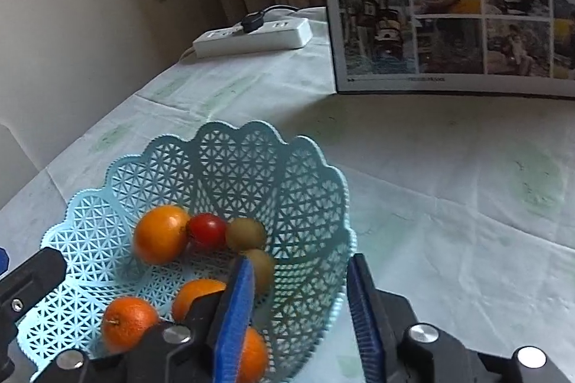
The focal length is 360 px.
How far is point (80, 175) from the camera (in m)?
0.38
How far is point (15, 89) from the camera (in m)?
0.57
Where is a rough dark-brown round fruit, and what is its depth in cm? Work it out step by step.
Pixel: (245, 232)
Opposite edges: (226, 235), (266, 235)
Size in pixels = 266 - 226 = 40 px
Actual size ≈ 2.5 cm
Distance from the camera = focal length * actual size / size in pixels = 360 * 2.5 / 40 = 22.5 cm
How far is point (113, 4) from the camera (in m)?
0.67
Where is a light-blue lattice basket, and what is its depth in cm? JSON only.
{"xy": [229, 173], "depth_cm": 25.8}
